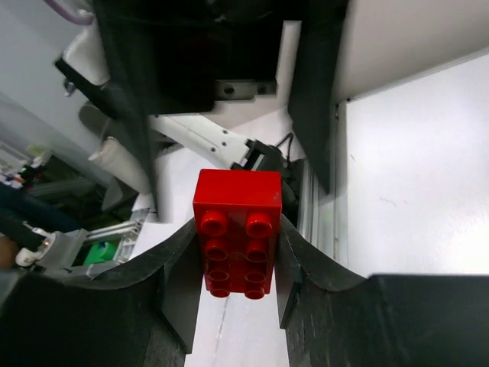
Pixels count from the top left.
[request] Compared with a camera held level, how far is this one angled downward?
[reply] 38 degrees
